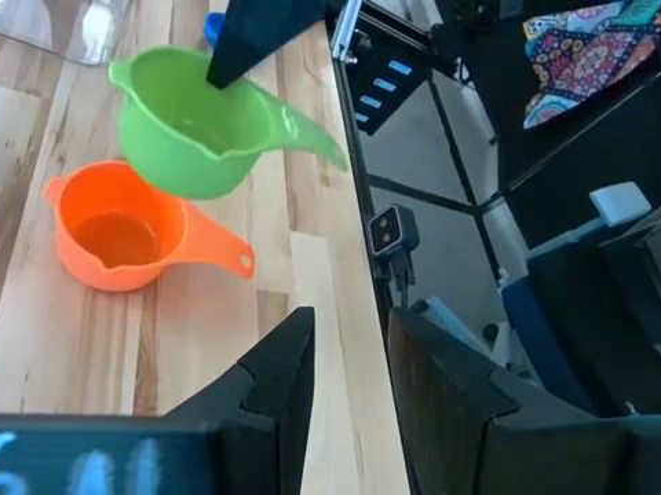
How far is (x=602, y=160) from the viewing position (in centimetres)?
206.0

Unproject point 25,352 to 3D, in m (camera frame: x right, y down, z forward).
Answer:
(-0.194, 0.067, 0.274)

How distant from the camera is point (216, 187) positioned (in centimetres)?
23.0

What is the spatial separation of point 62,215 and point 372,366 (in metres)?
0.287

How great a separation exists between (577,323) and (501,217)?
137.0cm

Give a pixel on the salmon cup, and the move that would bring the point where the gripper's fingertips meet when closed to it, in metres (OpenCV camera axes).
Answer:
[127,235], offset (-0.165, -0.029, 0.233)

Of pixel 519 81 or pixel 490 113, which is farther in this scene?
pixel 490 113

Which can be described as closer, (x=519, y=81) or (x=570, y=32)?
(x=570, y=32)

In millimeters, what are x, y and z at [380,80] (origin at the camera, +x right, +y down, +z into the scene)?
(91, -307, 823)

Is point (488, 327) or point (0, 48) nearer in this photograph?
point (0, 48)

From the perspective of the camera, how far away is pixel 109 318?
0.312m

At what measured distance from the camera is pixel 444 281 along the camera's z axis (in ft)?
6.375

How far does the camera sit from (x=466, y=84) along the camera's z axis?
3.160 m

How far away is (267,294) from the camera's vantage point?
395mm

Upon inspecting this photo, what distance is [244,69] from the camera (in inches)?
9.73

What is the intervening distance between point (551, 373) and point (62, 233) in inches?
47.57

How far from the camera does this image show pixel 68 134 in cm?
36.3

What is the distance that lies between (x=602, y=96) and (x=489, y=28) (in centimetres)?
174.3
